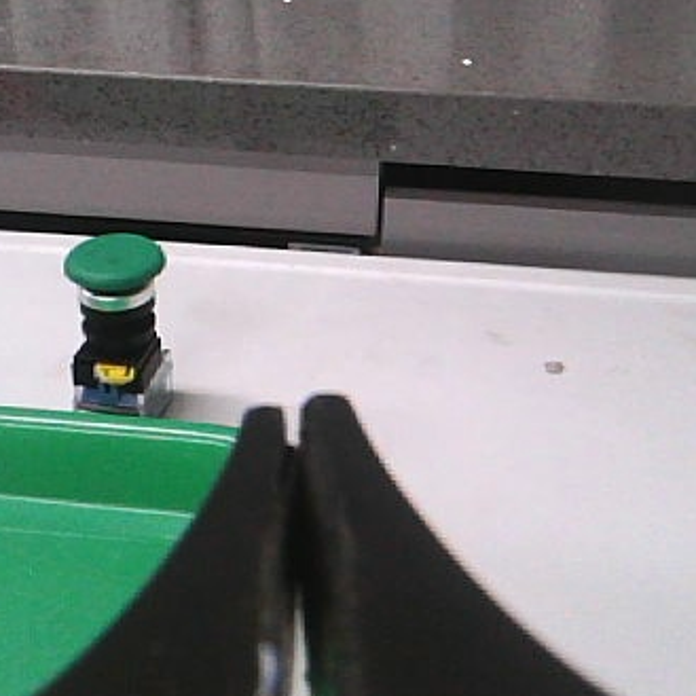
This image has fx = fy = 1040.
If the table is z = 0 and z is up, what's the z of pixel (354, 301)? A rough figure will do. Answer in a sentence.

Measured up from the table, pixel (354, 301) is at 0 centimetres.

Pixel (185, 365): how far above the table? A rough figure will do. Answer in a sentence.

Pixel (185, 365) is 0 centimetres above the table.

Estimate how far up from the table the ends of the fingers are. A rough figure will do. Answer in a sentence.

The fingertips are 19 centimetres off the table.

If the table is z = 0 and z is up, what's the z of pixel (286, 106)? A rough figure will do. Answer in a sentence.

Measured up from the table, pixel (286, 106) is at 8 centimetres.

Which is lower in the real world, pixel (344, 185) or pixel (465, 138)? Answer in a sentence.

The one that's lower is pixel (344, 185).

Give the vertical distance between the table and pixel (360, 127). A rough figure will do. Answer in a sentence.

Pixel (360, 127) is 8 centimetres above the table.

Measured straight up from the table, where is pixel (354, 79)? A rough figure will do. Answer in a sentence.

Relative to the table, the height of pixel (354, 79) is 10 centimetres.

